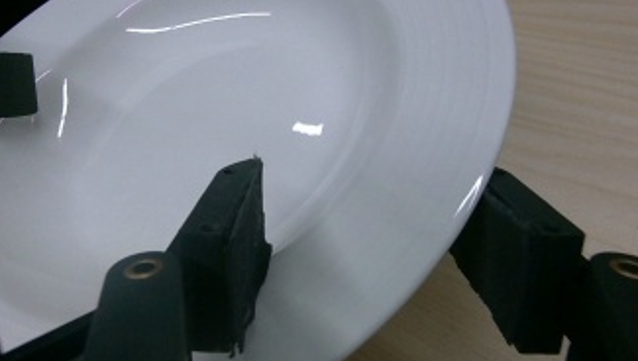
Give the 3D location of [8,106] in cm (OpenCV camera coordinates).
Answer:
(-10.9, -2.6, 14.8)

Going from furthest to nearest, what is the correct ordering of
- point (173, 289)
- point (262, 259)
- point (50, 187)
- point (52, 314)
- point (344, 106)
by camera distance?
point (50, 187), point (344, 106), point (52, 314), point (262, 259), point (173, 289)

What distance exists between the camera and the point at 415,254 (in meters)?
0.08

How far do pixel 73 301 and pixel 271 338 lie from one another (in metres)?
0.07

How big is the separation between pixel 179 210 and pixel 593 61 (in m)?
0.19

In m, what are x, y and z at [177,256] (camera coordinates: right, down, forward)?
(-0.022, 0.012, 0.068)

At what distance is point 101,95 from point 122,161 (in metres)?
0.04

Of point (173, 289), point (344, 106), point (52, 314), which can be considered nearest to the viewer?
point (173, 289)

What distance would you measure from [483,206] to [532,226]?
0.01 m

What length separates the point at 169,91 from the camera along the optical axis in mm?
182

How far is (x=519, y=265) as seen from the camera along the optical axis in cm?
7.1

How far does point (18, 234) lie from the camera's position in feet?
0.47

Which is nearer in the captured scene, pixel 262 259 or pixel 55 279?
pixel 262 259

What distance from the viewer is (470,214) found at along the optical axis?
7.9 cm

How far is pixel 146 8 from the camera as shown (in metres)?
0.19

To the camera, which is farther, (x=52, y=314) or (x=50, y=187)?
(x=50, y=187)

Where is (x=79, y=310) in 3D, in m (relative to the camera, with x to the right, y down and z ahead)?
(-0.063, 0.034, 0.113)

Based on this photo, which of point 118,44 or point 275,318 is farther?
point 118,44

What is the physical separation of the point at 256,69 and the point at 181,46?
0.04 metres

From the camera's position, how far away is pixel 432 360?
141mm

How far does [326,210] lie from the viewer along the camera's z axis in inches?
3.65

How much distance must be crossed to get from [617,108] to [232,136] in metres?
0.16

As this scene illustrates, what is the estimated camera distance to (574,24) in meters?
0.20
